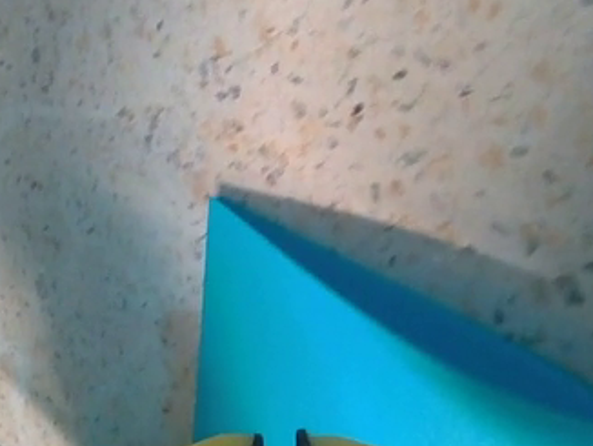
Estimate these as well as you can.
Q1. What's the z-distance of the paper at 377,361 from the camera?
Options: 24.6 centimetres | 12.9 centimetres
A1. 12.9 centimetres

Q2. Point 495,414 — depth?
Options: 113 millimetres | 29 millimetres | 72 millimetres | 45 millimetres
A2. 113 millimetres

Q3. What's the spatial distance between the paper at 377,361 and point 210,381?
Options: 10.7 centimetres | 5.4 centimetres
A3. 5.4 centimetres

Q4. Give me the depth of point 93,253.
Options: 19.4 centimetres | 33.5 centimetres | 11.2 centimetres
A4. 19.4 centimetres

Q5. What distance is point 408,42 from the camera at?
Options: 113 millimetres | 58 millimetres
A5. 113 millimetres

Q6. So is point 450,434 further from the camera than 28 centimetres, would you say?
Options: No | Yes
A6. No

